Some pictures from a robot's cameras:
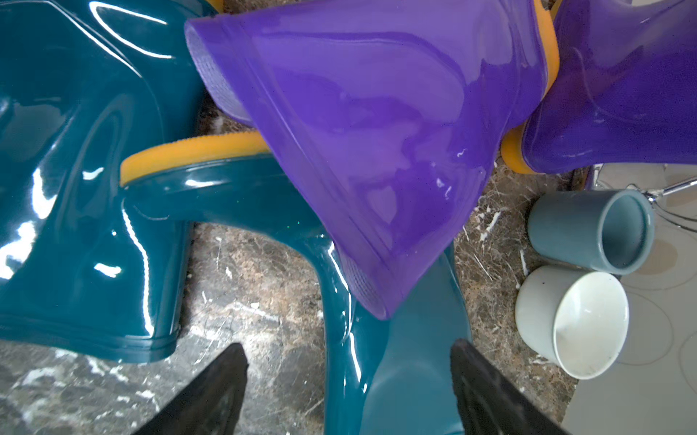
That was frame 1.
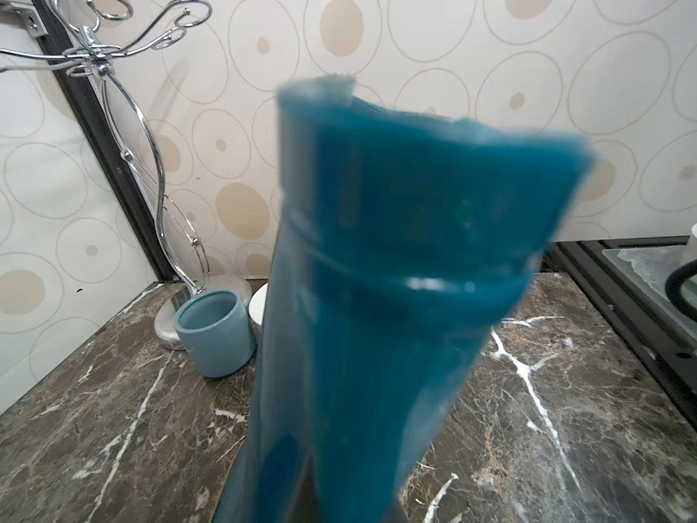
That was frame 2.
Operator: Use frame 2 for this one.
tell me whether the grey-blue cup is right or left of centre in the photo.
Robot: left
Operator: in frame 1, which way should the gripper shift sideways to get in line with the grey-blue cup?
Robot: right
